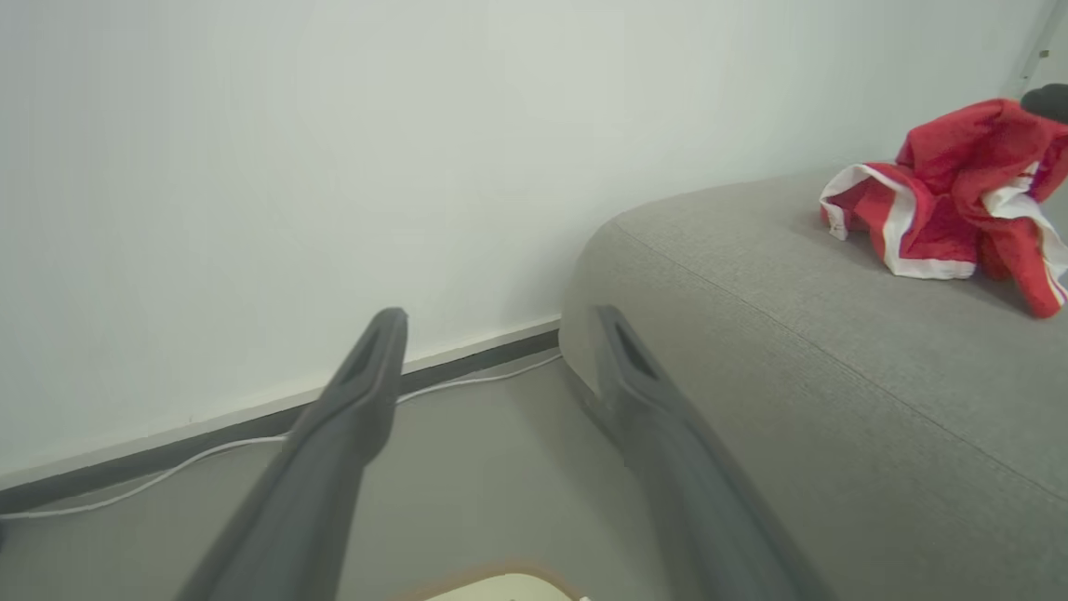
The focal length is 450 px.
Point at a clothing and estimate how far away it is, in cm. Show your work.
Position in the image: (952, 210)
Opposite edges: (935, 279), (988, 100)
Size in the image = √((988 − 935)² + (279 − 100)²) = 187 px
True size ≈ 16.5 cm
Distance = focal length × true size ÷ size in the image = 450 × 16.5 ÷ 187 = 39.7 cm
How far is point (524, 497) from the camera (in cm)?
63.8
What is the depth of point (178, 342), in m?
0.560
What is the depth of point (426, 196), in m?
0.623
